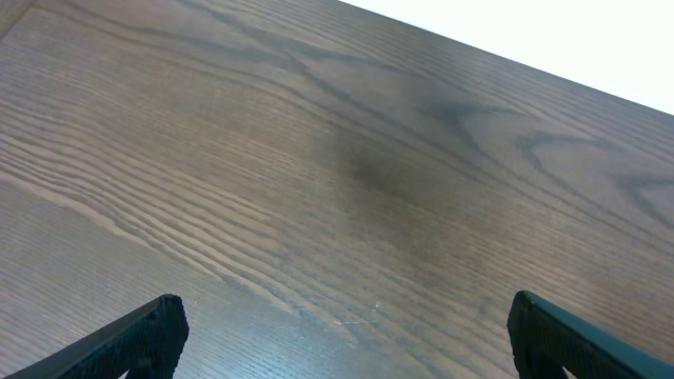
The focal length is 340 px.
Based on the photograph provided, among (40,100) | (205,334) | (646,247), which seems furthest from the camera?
(40,100)

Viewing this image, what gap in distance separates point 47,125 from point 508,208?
489 mm

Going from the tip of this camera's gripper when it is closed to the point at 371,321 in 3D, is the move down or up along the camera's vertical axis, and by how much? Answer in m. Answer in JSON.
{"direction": "down", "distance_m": 0.085}

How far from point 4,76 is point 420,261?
0.494 metres

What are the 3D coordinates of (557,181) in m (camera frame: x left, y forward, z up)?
(-0.224, 0.349, 0.009)

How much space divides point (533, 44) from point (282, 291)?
37.5 cm

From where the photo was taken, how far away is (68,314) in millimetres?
309

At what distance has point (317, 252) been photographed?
32.6cm

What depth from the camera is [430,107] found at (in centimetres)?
37.2

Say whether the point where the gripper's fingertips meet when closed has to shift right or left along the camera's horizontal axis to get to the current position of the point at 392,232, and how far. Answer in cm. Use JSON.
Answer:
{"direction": "right", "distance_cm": 5.2}

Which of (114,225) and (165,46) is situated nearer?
(114,225)

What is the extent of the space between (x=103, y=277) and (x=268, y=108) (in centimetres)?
22.9

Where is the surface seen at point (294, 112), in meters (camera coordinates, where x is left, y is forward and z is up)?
(0.049, 0.368, 0.084)

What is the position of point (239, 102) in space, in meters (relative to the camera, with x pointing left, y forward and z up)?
(0.109, 0.371, 0.095)

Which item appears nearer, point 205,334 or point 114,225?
point 205,334

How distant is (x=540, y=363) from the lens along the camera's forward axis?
0.081 metres

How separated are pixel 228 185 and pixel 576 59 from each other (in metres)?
0.398

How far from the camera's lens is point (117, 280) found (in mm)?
317

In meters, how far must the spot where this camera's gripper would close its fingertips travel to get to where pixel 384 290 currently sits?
0.234

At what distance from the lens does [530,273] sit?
32.3 centimetres

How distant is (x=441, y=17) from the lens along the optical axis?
1.309 feet

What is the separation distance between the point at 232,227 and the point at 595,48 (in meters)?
0.418

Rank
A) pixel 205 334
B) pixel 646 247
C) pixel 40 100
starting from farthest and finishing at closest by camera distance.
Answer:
pixel 40 100, pixel 646 247, pixel 205 334

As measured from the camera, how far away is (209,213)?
1.103 ft

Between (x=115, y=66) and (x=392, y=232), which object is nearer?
(x=392, y=232)

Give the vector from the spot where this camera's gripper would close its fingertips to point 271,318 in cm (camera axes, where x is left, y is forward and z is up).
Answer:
(6.1, 21.4, -8.2)

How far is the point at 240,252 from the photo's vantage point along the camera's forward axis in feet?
1.069
